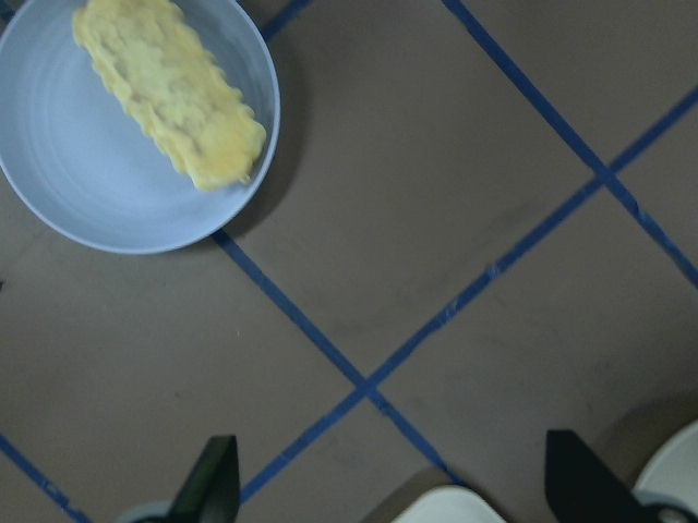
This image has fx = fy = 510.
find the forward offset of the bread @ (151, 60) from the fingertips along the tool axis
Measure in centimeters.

about 17.7 cm

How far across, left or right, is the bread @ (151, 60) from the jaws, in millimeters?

left 138 mm

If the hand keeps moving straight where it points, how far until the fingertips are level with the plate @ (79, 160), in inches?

about 8.7 in

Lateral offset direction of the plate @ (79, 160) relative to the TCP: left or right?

left

